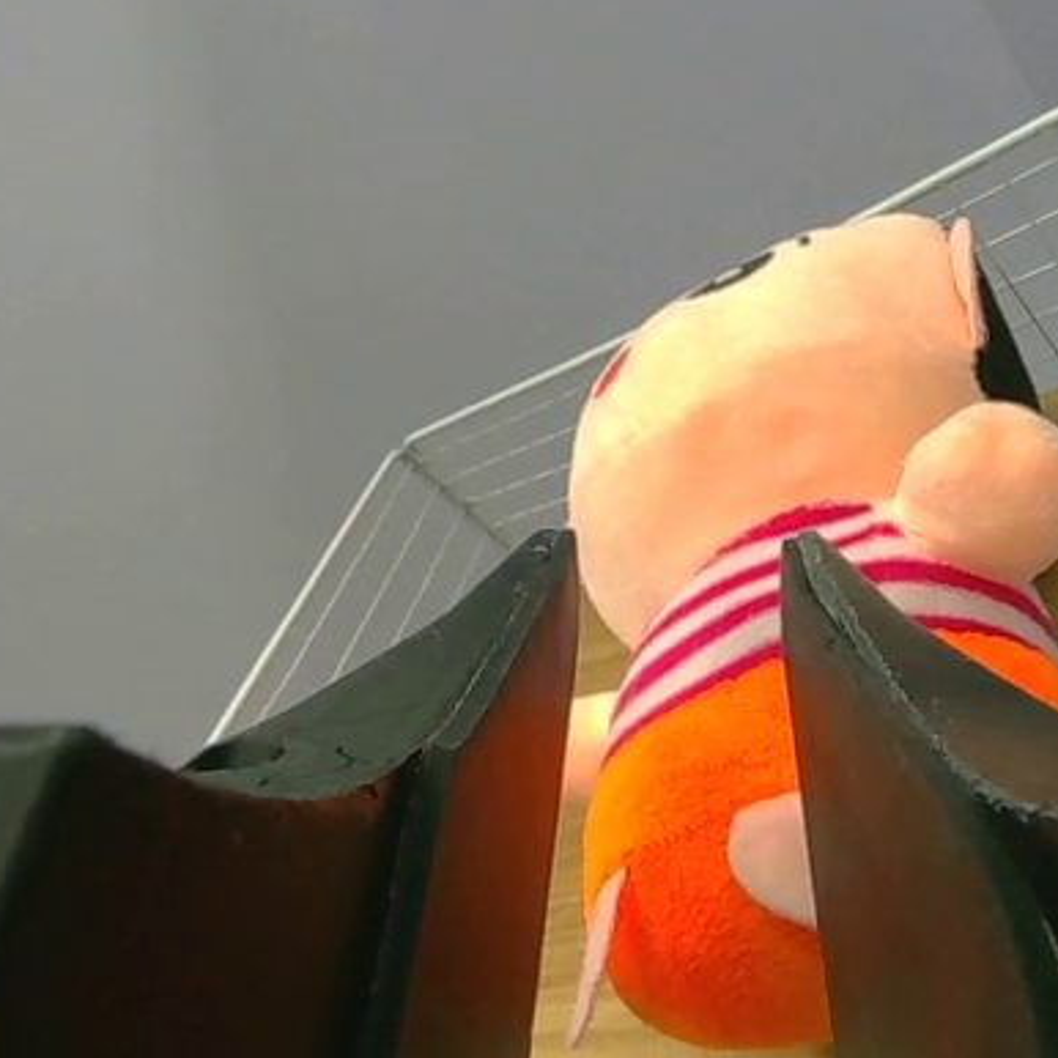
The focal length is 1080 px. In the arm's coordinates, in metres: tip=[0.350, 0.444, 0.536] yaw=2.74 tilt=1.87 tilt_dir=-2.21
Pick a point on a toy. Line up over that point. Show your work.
Toy: at (714, 798)
Where the gripper would land: (1023, 922)
Gap right in the image ≈ -0.019 m
Gap up in the image ≈ -0.010 m (measured parallel to the ground, though from here the point appears above the landing spot)
Image right, in the arm's axes = (cos(yaw), sin(yaw)) = (cos(2.74), sin(2.74)) = (-0.920, 0.391)
Image up, in the arm's axes = (-sin(yaw), cos(yaw)) = (-0.391, -0.920)
Move = gap right * image right + gap up * image up = -0.019 * (-0.920, 0.391) + (-0.010) * (-0.391, -0.920) = (0.021, 0.002) m
Goal = tip + move = (0.350, 0.444) + (0.021, 0.002) = (0.371, 0.446) m
Distance to move = sqrt(0.021^2 + 0.002^2) = 0.021 m
Lined up to begin with (within 0.02 m)? 0.021 >= 0.02, so no
